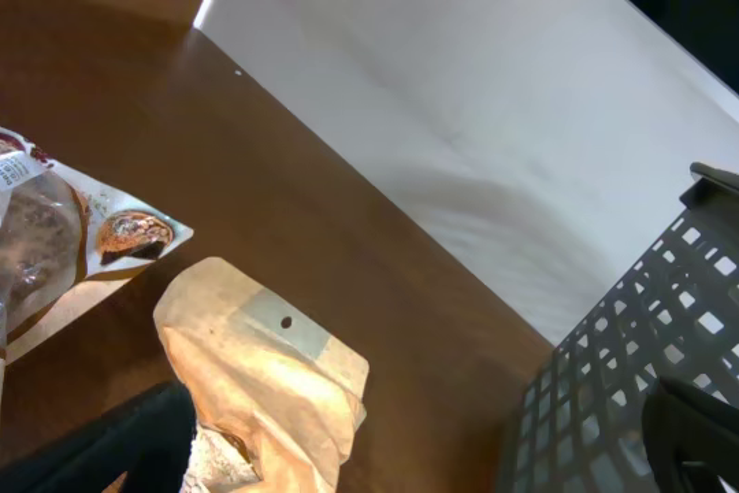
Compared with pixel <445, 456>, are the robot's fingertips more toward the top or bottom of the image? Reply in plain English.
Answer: The robot's fingertips are closer to the top edge than pixel <445, 456>.
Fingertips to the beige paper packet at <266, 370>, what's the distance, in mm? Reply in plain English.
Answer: The separation between the fingertips and the beige paper packet at <266, 370> measures 184mm.
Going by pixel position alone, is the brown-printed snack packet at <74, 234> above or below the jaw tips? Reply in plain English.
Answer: In the picture, the brown-printed snack packet at <74, 234> is above the jaw tips.
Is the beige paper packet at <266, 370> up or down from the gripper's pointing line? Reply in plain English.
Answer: In the end effector's frame, pointing straight at the beige paper packet at <266, 370> requires the gripper to move down.
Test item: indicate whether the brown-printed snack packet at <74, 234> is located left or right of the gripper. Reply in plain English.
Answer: From the hand's current position, the brown-printed snack packet at <74, 234> is to the left.
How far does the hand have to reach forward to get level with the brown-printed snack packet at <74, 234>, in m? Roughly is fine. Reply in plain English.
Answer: Projected onto the approach axis, the distance from the fingertips to the brown-printed snack packet at <74, 234> comes to 0.13m.
